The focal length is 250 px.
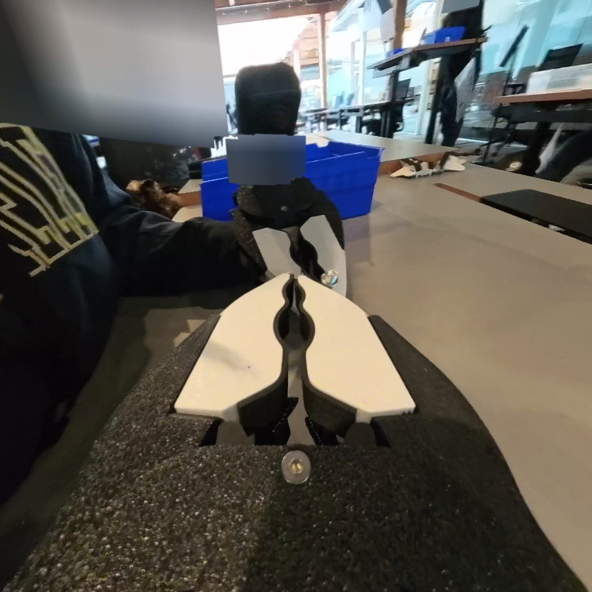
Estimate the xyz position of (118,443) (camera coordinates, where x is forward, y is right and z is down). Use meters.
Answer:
(0.056, -0.040, 0.033)

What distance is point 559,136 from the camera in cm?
183.0

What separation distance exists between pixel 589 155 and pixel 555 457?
234.0 cm

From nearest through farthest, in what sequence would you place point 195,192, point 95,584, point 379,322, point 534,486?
1. point 95,584
2. point 379,322
3. point 534,486
4. point 195,192

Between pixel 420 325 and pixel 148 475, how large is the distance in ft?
0.741

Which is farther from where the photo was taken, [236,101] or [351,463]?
[236,101]

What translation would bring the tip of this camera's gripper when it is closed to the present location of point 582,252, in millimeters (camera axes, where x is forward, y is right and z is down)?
(139, 325, -39)

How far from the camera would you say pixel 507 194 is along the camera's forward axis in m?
0.447

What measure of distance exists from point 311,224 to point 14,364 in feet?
0.717

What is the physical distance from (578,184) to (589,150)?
0.982 metres

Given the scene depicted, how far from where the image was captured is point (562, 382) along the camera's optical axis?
167mm

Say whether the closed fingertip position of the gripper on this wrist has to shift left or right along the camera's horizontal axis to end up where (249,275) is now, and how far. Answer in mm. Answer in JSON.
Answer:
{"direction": "left", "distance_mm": 55}

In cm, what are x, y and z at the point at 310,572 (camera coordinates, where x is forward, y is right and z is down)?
(3.7, 0.2, 4.1)

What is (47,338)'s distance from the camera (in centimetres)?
17.2

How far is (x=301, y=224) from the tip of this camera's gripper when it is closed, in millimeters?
102

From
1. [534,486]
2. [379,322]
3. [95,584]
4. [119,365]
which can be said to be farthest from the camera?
[119,365]

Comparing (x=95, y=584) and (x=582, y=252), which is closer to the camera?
(x=95, y=584)

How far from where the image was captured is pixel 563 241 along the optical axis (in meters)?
0.305

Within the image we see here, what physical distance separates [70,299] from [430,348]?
11.34 inches

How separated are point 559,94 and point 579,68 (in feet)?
0.941

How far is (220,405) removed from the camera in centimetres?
6.4

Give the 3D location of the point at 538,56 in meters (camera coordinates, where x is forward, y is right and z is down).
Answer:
(3.304, 3.230, -3.185)

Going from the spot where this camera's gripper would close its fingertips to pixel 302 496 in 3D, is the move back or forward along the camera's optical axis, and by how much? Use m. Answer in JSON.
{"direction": "back", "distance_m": 0.099}

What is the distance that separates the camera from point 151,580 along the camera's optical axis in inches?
1.42

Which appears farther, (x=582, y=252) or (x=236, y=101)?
(x=582, y=252)

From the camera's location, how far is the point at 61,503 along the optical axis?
0.474ft

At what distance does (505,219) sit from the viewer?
1.220ft
